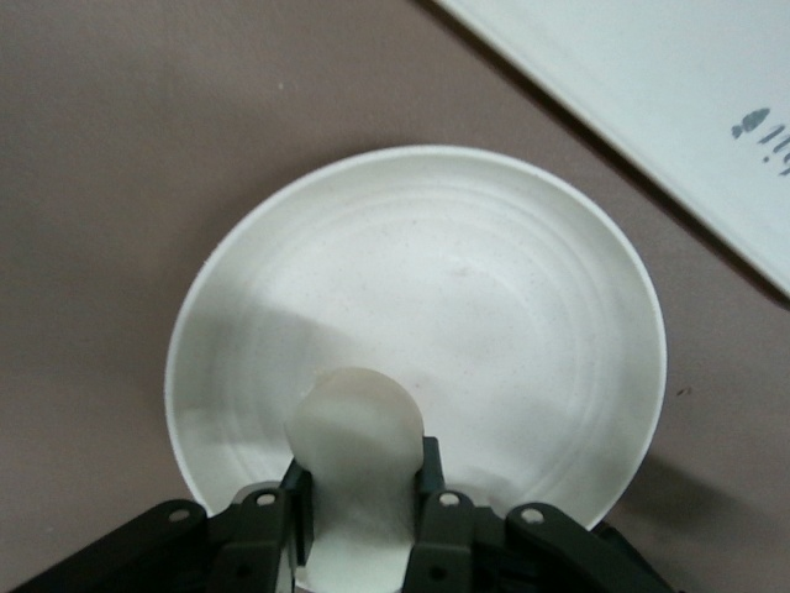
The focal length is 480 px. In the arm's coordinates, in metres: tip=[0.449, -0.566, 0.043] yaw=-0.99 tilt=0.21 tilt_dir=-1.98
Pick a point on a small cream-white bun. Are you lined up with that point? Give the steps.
Small cream-white bun: at (354, 463)
Where the gripper would land: (368, 482)
Gap right in the picture ≈ -0.004 m
Gap up in the picture ≈ 0.024 m
Picture right, in the arm's axes = (cos(yaw), sin(yaw)) = (cos(-0.99), sin(-0.99)) = (0.549, -0.836)
Picture up, in the arm's axes = (-sin(yaw), cos(yaw)) = (0.836, 0.549)
Move = gap right · picture right + gap up · picture up = -0.004 · (0.549, -0.836) + 0.024 · (0.836, 0.549) = (0.018, 0.017) m
Target = tip + move = (0.449, -0.566) + (0.018, 0.017) = (0.467, -0.549) m
Distance to move = √(0.018² + 0.017²) = 0.025 m
Lined up (within 0.02 m)? 0.025 ≥ 0.02, so no
